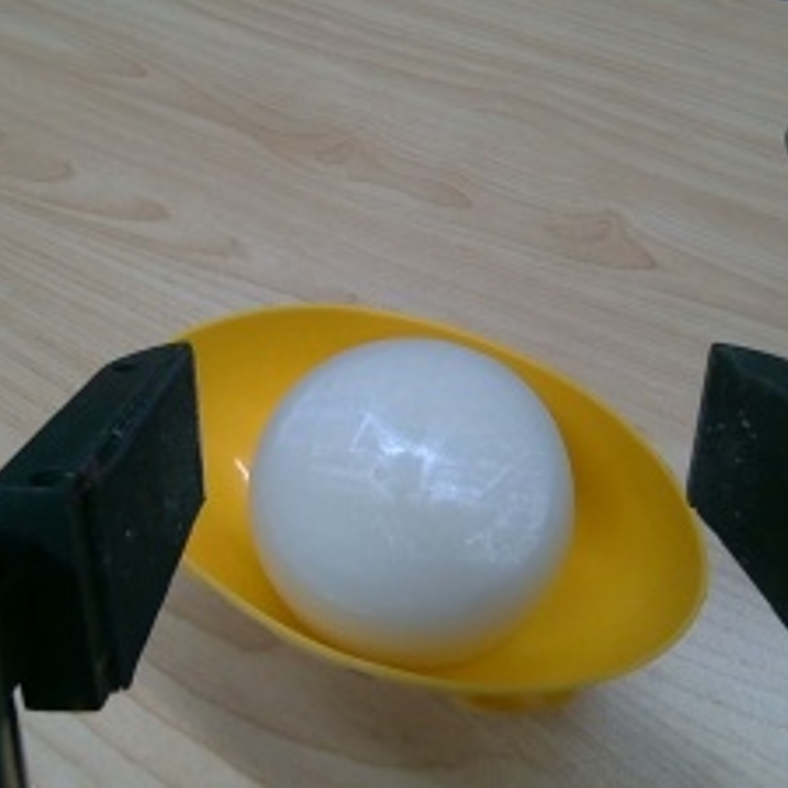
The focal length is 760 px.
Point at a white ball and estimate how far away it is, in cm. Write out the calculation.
Location: (415, 464)
Opposite edges: (411, 341), (411, 663)
Size in pixels = 663 - 341 = 322 px
Actual size: about 6.4 cm
Distance from the camera = focal length * actual size / size in pixels = 760 * 6.4 / 322 = 15.1 cm
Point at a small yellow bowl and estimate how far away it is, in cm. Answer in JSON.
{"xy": [614, 611], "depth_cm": 15.3}
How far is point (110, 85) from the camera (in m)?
0.328
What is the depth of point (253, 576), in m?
0.154
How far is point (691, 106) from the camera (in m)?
0.299
